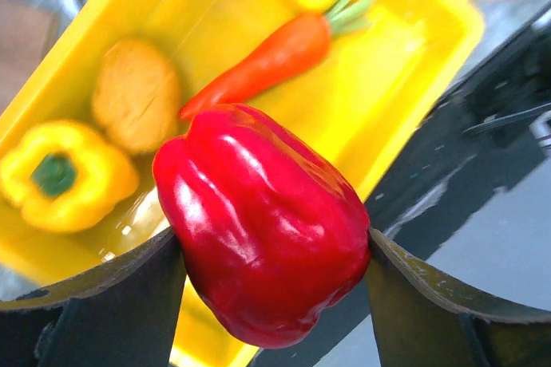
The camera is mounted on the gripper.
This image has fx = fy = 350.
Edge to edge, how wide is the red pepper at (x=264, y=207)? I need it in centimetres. 8.1 centimetres
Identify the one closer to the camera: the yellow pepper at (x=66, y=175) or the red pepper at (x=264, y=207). the red pepper
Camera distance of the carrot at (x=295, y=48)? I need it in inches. 11.2 inches
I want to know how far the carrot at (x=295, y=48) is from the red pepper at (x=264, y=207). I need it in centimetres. 21.3 centimetres
